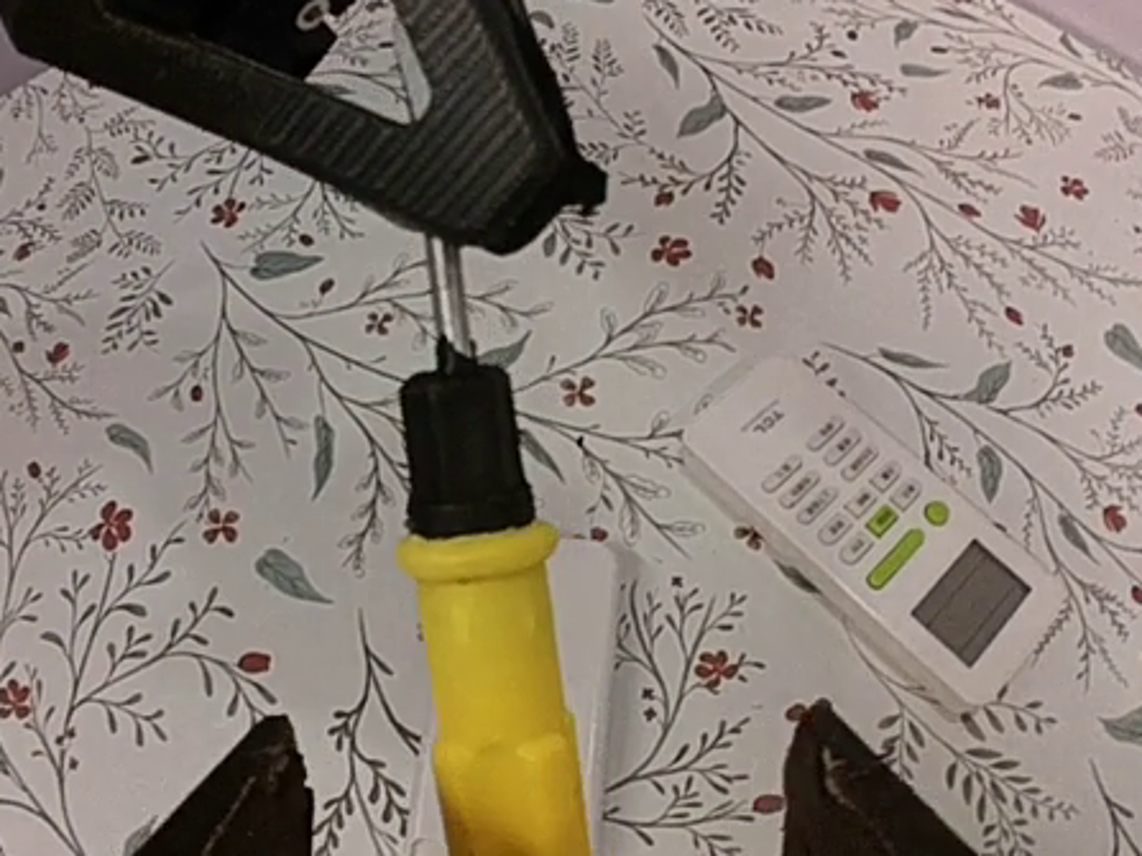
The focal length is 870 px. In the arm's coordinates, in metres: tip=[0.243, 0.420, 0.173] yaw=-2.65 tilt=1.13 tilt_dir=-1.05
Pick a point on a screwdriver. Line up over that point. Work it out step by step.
Screwdriver: pixel (491, 647)
Spot straight below the gripper: (544, 756)
Gap right in the picture ≈ -0.005 m
Gap up in the picture ≈ 0.010 m
Picture right, in the arm's axes = (cos(yaw), sin(yaw)) = (cos(-2.65), sin(-2.65)) = (-0.882, -0.472)
Picture up, in the arm's axes = (-sin(yaw), cos(yaw)) = (0.472, -0.882)
Move = gap right * picture right + gap up * picture up = -0.005 * (-0.882, -0.472) + 0.010 * (0.472, -0.882) = (0.009, -0.006) m
New position = tip + move = (0.243, 0.420) + (0.009, -0.006) = (0.252, 0.414) m
Length of the move = sqrt(0.009^2 + (-0.006)^2) = 0.011 m
Lined up before moving (within 0.02 m)? 0.011 < 0.02, so yes
